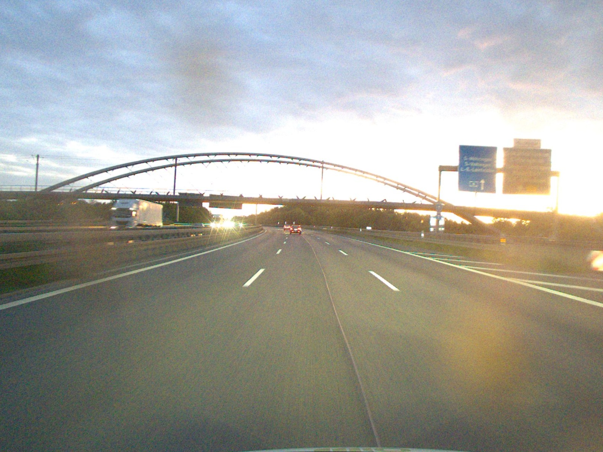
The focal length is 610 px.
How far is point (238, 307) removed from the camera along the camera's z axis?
11573 millimetres

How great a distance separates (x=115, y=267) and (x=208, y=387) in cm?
1640

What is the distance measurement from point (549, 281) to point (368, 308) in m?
8.50

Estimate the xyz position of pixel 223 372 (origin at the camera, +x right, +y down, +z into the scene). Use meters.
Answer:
(-0.81, 1.47, 6.45)

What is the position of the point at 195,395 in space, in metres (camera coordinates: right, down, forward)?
(-0.97, 1.48, 5.64)

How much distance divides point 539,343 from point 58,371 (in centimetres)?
592

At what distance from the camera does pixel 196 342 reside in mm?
8090

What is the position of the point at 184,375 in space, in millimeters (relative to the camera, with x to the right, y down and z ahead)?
(-1189, 1449, 6242)

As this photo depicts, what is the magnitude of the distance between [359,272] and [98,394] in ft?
48.7

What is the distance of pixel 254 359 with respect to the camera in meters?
7.15

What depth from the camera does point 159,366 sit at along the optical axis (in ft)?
21.9

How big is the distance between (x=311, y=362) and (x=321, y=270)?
14.2 m

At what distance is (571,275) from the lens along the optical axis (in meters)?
19.1

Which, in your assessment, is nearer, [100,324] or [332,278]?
[100,324]

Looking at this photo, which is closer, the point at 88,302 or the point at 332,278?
the point at 88,302

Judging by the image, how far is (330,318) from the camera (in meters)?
10.2

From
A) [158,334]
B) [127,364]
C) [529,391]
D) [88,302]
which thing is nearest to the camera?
[529,391]

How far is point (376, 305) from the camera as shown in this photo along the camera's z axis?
1174 centimetres

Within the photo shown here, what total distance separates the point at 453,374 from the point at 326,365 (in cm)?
138

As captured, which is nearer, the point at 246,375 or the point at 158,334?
the point at 246,375

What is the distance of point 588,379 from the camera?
238 inches

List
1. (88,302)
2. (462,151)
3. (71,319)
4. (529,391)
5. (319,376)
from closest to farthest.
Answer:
(529,391)
(319,376)
(71,319)
(88,302)
(462,151)

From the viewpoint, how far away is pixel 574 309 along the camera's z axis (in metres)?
11.2
